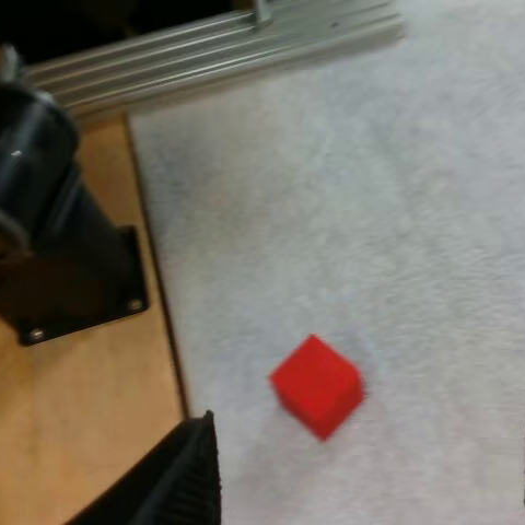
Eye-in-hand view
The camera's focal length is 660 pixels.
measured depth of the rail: 60 cm.
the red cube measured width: 5 cm.
